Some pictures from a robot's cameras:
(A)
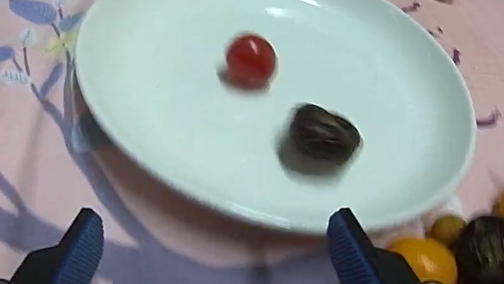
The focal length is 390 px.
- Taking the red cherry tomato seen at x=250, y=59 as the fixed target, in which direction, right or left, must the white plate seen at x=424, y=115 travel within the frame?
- left
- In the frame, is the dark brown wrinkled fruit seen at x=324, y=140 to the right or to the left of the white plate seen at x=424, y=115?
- left
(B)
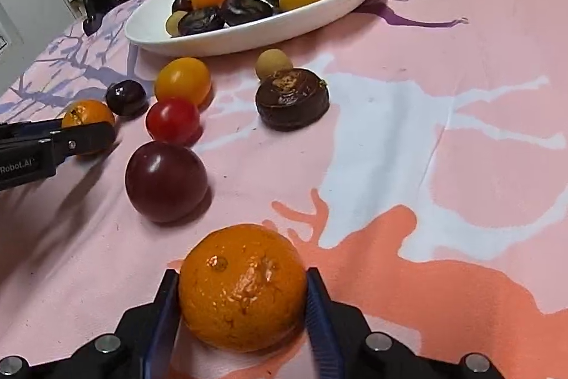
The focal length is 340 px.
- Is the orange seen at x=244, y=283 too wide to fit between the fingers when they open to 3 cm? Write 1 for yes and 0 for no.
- 1
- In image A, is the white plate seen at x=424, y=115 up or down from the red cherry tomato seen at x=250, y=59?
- down
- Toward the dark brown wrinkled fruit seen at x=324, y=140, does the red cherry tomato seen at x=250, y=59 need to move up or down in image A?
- down
